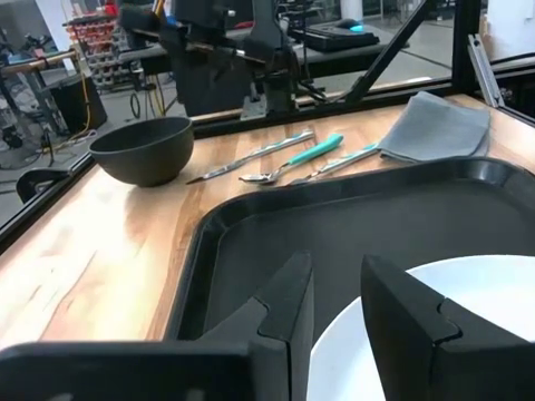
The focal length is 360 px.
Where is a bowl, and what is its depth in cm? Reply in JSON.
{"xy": [140, 154], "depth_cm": 50.2}
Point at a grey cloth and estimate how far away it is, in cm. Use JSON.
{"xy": [440, 129], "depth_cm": 50.9}
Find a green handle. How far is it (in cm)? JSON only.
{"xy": [329, 145], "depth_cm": 56.7}
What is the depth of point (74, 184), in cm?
61.8
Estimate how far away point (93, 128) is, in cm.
380.1
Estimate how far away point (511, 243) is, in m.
0.33
